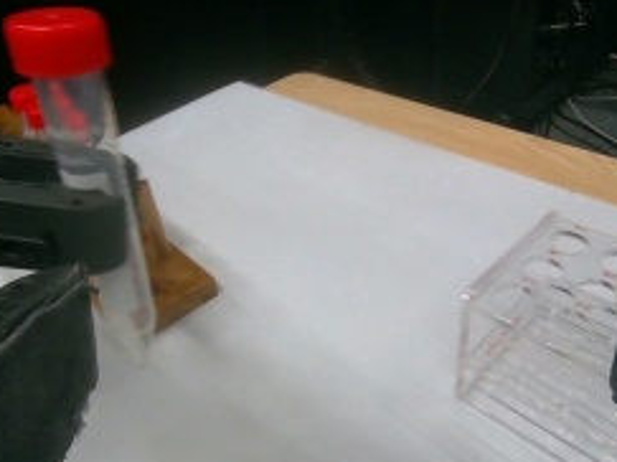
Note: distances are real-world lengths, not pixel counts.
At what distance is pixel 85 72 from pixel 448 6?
4.936 feet

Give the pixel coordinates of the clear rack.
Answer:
(572, 321)

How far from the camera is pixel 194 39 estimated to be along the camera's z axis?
1.337 m

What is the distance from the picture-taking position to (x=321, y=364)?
1.005 feet

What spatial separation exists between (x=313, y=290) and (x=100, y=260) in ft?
0.716

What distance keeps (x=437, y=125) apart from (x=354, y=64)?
115.8 centimetres

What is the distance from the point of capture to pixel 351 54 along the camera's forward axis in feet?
5.390

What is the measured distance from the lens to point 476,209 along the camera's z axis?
40.5cm

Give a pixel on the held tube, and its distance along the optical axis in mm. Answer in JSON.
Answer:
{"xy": [69, 115], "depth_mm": 131}

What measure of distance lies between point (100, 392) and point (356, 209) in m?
0.221

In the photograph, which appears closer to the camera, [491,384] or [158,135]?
[491,384]

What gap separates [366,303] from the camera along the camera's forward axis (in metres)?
0.342

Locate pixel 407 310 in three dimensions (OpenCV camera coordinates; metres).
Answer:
(0.060, 0.048, 0.333)

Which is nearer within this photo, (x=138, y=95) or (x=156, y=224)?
(x=156, y=224)

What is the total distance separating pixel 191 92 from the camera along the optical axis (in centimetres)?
137.8

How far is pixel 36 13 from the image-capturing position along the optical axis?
13.0cm

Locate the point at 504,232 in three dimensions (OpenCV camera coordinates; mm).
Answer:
(134, 1, 382)

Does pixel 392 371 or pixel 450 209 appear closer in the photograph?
pixel 392 371

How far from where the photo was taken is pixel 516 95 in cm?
157.5
